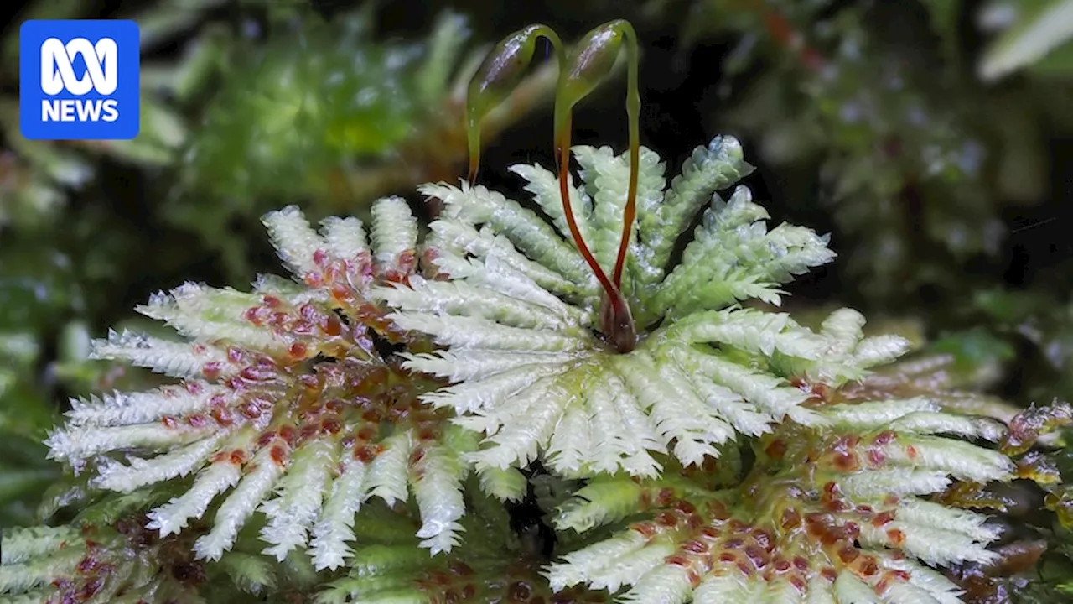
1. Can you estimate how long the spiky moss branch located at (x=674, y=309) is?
Approximately 19 mm
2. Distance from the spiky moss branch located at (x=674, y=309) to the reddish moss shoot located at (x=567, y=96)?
Approximately 11 mm
